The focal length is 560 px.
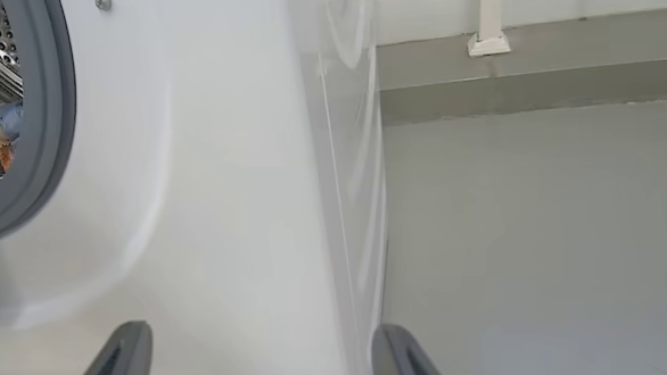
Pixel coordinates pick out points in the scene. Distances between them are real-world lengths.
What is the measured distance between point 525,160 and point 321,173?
661mm

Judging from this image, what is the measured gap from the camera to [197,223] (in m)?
0.33

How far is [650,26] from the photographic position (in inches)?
42.46

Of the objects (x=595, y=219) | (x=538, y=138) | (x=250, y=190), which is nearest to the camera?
(x=250, y=190)

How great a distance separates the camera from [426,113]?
1.04 m

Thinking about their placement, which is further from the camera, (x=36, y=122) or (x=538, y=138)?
(x=538, y=138)

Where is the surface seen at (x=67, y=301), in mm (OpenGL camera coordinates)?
(-202, -86, -393)

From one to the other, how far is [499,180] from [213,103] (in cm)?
65.6

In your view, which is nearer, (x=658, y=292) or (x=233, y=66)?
(x=233, y=66)

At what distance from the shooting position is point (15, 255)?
0.39m

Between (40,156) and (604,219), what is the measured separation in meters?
0.69

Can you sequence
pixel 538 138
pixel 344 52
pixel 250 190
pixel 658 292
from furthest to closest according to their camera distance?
pixel 538 138, pixel 658 292, pixel 344 52, pixel 250 190

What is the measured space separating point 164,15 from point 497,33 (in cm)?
92.0

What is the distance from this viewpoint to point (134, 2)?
0.922ft

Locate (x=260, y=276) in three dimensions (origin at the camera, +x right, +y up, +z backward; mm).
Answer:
(-47, -57, -352)

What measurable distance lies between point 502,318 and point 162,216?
44.8 cm

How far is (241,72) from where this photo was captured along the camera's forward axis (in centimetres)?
27.9

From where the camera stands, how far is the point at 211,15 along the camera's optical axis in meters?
0.27

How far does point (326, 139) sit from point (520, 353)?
398mm

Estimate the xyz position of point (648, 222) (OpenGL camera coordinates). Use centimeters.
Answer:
(38.9, -4.5, -75.2)

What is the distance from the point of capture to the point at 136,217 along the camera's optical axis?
0.35 metres

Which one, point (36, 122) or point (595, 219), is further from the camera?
point (595, 219)

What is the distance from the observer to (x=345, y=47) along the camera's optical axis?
39.8 cm
